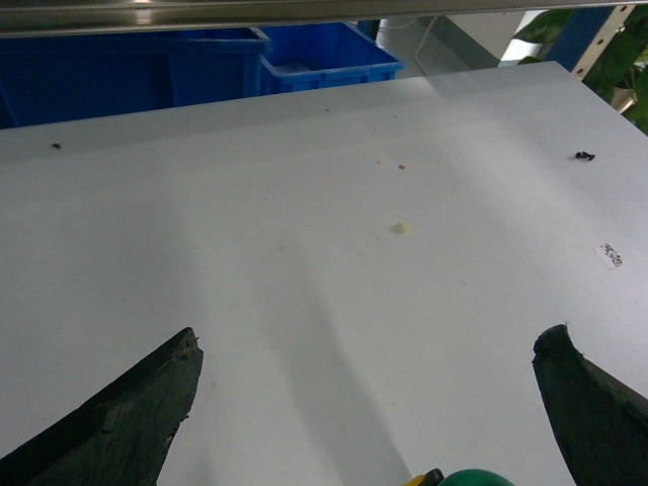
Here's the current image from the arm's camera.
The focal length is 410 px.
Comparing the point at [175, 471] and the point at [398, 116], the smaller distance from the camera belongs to the point at [175, 471].
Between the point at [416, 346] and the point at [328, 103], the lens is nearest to the point at [416, 346].
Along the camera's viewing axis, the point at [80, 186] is 253 mm out.
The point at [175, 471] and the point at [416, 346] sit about 134 mm from each other.
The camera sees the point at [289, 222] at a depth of 265 mm.
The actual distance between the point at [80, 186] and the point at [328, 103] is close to 200 mm.
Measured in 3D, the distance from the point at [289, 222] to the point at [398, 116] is 157 mm.
